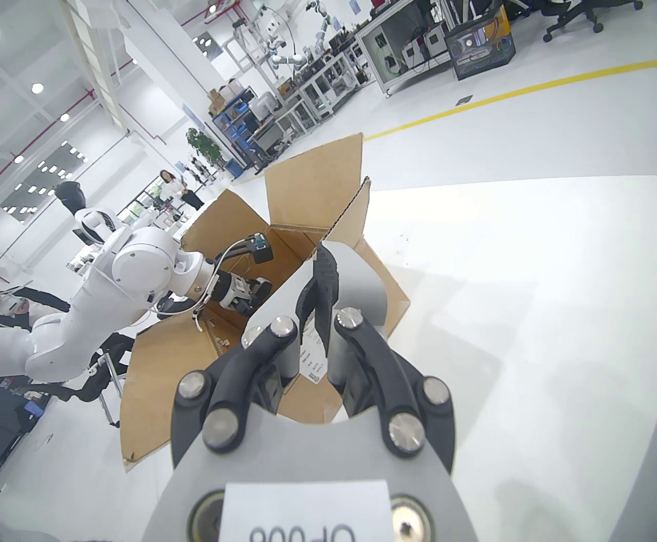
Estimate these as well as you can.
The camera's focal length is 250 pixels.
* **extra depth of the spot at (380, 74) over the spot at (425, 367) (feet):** 9.1
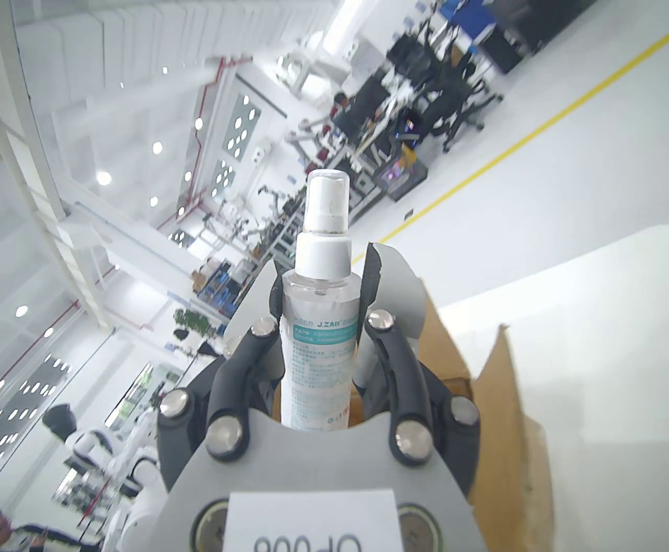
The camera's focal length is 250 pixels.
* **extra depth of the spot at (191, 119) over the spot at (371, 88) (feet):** 7.6
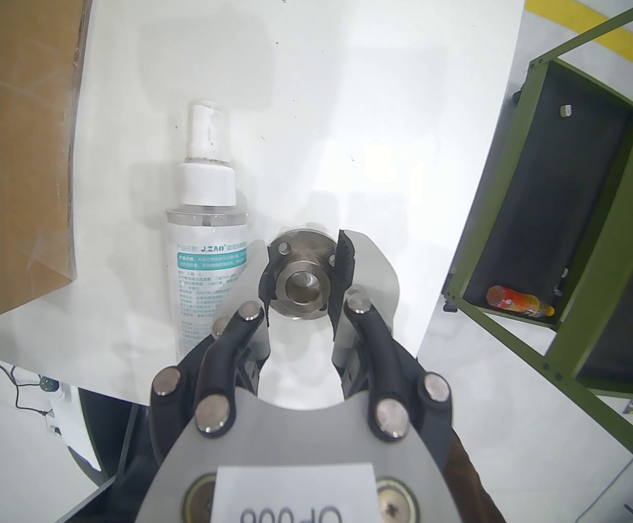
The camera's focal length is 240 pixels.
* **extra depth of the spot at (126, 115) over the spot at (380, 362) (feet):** 0.2
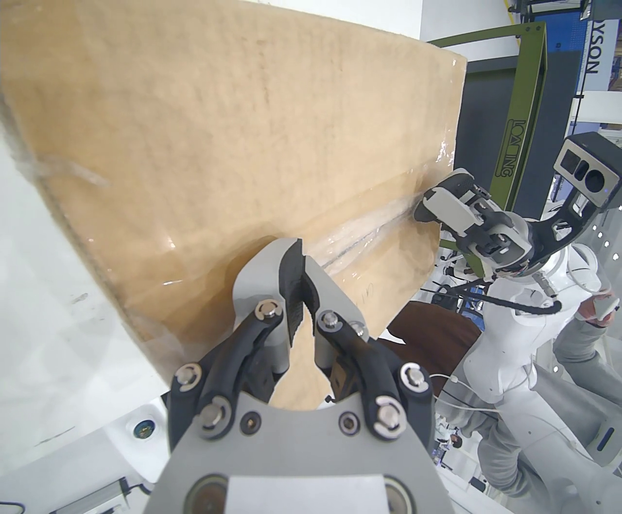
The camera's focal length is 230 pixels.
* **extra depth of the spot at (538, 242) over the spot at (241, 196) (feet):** 0.4
